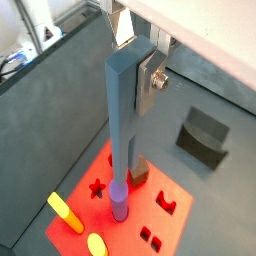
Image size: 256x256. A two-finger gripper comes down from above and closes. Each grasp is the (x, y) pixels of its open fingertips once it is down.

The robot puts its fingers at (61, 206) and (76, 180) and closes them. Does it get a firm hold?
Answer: No

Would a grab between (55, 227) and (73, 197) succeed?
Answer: Yes

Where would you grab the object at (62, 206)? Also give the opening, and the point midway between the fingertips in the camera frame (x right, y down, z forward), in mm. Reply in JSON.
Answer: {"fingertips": [[57, 225], [72, 200]], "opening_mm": 37, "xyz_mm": [-105, 109, 271]}

